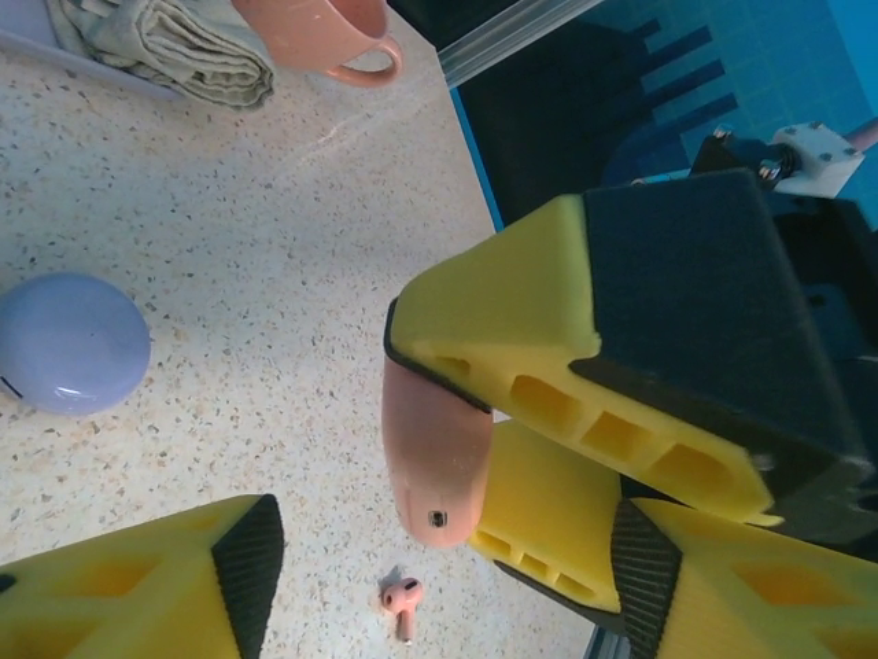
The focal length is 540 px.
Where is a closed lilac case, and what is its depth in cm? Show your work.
Location: (69, 341)
Endpoints: (75, 273), (75, 415)
Size in pixels = 415 - 273 = 142 px
Real size: about 4.8 cm
Depth = focal length * real size / size in pixels = 540 * 4.8 / 142 = 18.3 cm
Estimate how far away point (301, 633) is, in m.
0.236
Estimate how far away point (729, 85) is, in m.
0.608
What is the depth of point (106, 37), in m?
0.216
